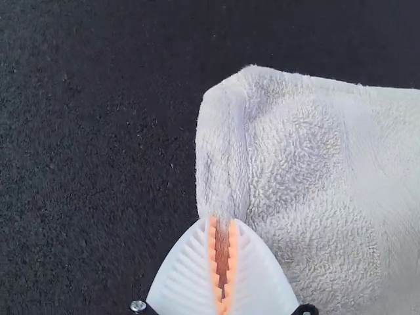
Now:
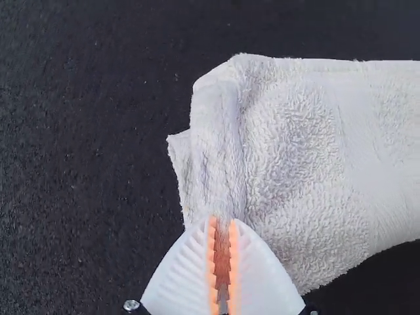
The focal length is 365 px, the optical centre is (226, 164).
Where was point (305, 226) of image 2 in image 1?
moved
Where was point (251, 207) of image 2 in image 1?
moved
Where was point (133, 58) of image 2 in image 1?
out of view
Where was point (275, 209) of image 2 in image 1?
moved
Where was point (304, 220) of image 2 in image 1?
moved
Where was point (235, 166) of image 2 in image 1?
moved
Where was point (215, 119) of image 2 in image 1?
moved
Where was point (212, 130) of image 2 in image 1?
moved
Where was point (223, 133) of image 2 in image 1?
moved
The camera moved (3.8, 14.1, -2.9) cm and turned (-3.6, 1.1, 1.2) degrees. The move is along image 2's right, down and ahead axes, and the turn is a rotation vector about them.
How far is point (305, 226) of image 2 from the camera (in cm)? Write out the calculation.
Match in image 1: it moved, so can't triangulate
Depth by eye ~ 13.3 cm
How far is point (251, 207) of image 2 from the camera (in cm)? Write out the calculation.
Match in image 1: it moved, so can't triangulate
Depth by eye ~ 13.2 cm
